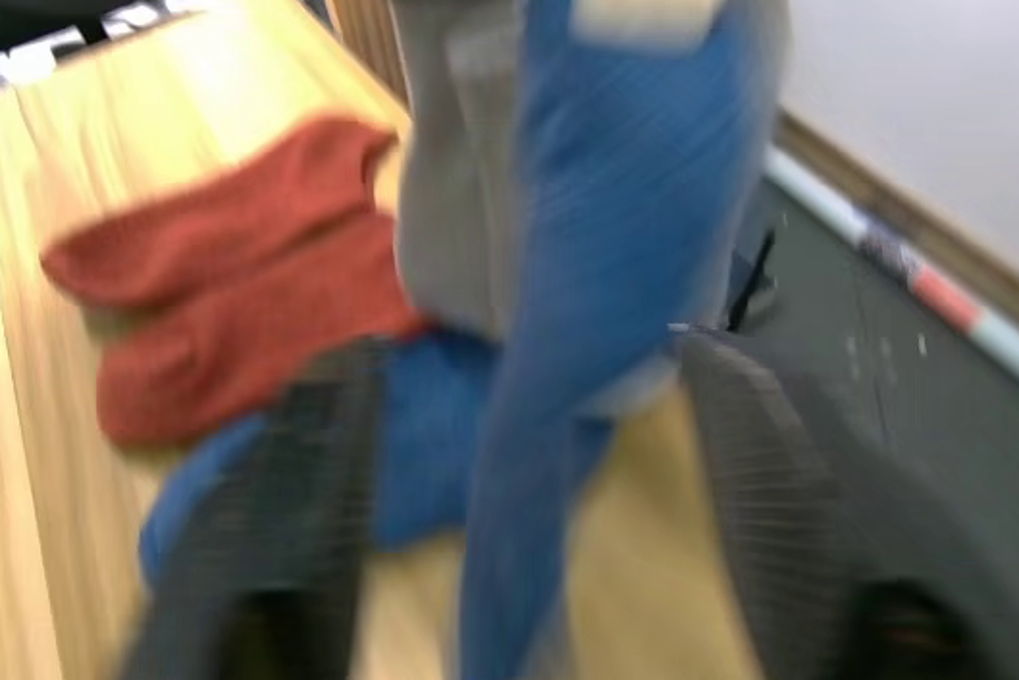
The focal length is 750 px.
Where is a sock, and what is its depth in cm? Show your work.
Location: (168, 247)
Endpoints: (72, 292), (394, 140)
Size in the image = sqrt((394 - 72)**2 + (292 - 140)**2) = 356 px
Real size ~ 18.6 cm
Depth = focal length * real size / size in the image = 750 * 18.6 / 356 = 39.2 cm
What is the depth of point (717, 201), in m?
0.105
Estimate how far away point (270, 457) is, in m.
0.071
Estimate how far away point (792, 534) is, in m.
0.068
